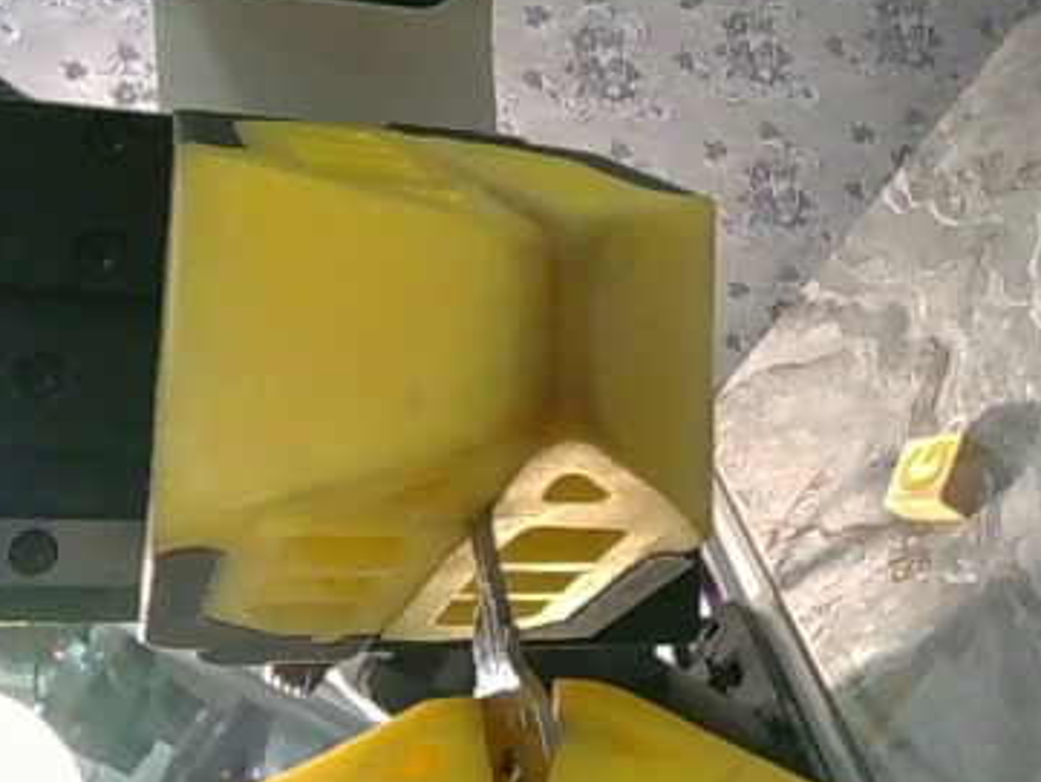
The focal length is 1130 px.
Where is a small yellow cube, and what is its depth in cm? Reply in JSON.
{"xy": [927, 474], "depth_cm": 42.1}
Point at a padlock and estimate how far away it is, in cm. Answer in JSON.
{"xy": [517, 734], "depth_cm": 8.3}
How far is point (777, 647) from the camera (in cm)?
46.7
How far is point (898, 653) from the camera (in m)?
0.403
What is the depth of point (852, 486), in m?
0.487
